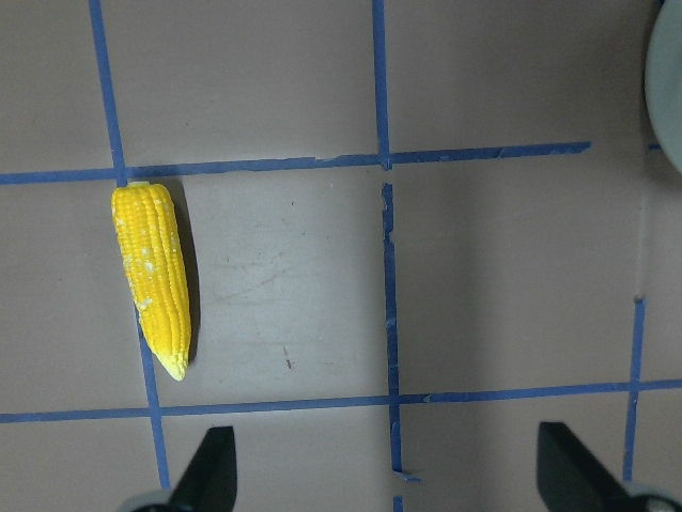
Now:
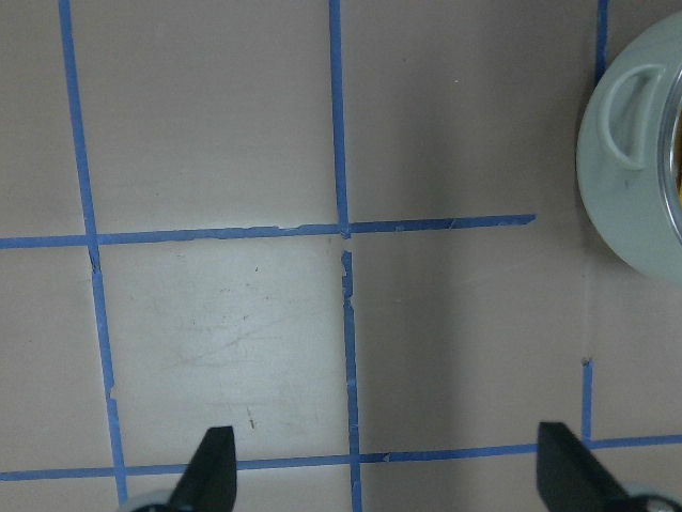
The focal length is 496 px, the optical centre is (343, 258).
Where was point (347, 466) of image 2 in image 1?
[386, 407]
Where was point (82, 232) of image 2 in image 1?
[110, 165]
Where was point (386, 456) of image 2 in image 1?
[426, 397]
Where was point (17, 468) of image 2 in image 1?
[52, 409]
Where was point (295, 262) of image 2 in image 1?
[333, 195]
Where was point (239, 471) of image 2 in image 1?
[276, 412]
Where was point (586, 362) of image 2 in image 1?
[639, 300]
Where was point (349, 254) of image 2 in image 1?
[389, 187]
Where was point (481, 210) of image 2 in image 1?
[533, 137]
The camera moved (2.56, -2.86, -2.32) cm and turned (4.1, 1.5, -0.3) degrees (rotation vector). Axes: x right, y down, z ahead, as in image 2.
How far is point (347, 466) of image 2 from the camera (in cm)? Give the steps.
Same point in image 1: (386, 407)
Lens distortion: small
Corrected for the turn = (386, 407) rotated by (-4.1, -1.5, 0.3) degrees = (373, 446)
Shift in x = 373 − 347 = 26 px
Pixels from centre = 373 − 343 = 30 px
Depth = (focal length × move right − pixels from centre × move ahead) ÷ shift = (496 × 2.56 − 30 × (-2.32)) ÷ 26 = (1269.76 − (-69.6)) ÷ 26 = 1339.36 ÷ 26 = 51.5 cm
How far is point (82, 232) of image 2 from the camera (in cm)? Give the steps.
Same point in image 1: (110, 165)
Lens distortion: small
Corrected for the turn = (110, 165) rotated by (-4.1, -1.5, 0.3) degrees = (97, 199)
Shift in y = 199 − 232 = -33 px
Pixels from centre = 199 − 258 = -59 px
Depth = (focal length × move down − pixels from centre × move ahead) ÷ shift = (496 × (-2.86) − (-59) × (-2.32)) ÷ (-33) = (-1418.56 − 136.88) ÷ (-33) = -1555.44 ÷ (-33) = 47.1 cm
